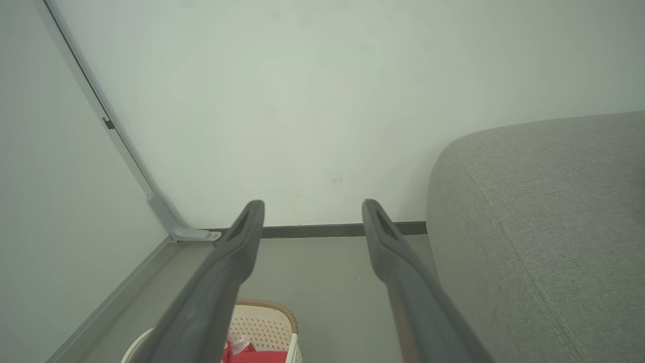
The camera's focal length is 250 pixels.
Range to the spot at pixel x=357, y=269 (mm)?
677
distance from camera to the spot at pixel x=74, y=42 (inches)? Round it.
23
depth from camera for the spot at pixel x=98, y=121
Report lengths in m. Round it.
0.67
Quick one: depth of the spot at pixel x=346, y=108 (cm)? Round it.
57
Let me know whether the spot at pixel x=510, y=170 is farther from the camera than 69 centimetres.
no
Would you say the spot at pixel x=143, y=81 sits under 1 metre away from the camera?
yes
